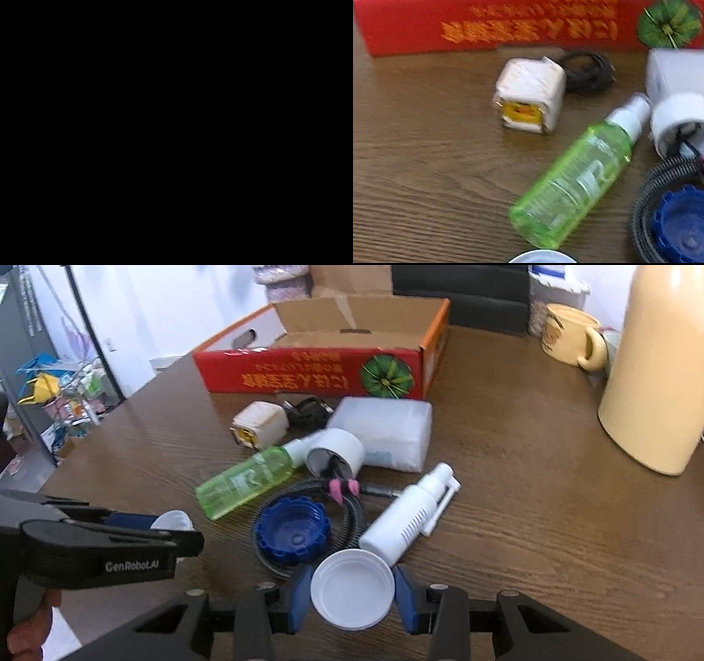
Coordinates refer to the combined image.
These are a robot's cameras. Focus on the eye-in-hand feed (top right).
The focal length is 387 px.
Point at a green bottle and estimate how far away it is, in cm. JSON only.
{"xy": [572, 186], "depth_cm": 20.7}
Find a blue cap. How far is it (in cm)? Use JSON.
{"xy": [696, 235], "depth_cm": 20.7}
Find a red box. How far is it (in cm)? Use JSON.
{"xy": [530, 18], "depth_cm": 30.8}
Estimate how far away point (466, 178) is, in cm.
25.1
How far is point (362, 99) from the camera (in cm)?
30.7
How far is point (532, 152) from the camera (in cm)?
26.3
